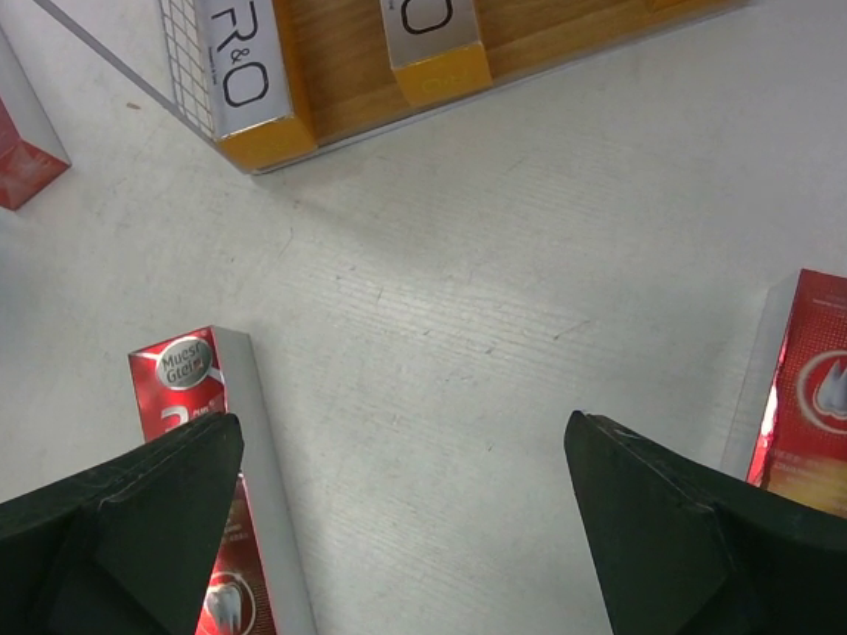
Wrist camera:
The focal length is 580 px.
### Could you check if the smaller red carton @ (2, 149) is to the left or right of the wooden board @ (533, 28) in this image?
left

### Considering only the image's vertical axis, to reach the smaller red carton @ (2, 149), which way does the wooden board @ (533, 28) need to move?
down

